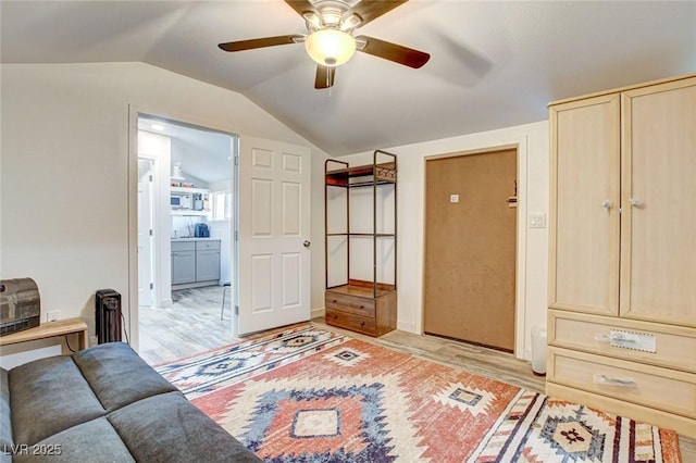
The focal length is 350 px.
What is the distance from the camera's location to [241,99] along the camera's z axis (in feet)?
11.7

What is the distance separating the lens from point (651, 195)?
6.63 feet

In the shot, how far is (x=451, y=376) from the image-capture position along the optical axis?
8.71 feet

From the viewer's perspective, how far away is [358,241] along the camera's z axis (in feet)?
14.5

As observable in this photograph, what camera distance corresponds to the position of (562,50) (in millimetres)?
2191

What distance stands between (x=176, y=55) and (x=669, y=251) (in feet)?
11.8

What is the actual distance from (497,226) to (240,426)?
104 inches

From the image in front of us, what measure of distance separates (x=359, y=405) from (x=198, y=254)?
16.8ft

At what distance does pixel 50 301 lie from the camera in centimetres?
250

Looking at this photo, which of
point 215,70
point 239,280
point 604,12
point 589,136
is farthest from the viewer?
point 239,280

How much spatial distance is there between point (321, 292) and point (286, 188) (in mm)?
1426

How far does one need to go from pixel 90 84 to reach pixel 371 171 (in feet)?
8.53

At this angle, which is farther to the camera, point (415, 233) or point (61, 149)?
point (415, 233)

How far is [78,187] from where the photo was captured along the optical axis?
2.61m

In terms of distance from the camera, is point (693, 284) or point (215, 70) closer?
point (693, 284)

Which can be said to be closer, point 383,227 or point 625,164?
point 625,164

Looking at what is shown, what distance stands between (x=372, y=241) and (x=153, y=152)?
322 cm

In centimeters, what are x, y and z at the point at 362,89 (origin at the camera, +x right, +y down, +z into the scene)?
(13, -125, 306)

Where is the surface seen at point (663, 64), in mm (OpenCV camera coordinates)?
(1943, -1027, 2137)

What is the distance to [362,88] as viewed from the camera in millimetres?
3045

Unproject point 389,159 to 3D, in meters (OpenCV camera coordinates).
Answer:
(0.48, -0.83, 4.00)

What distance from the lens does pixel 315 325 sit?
397 centimetres

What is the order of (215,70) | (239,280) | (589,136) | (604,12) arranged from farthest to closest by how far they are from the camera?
(239,280) > (215,70) > (589,136) > (604,12)
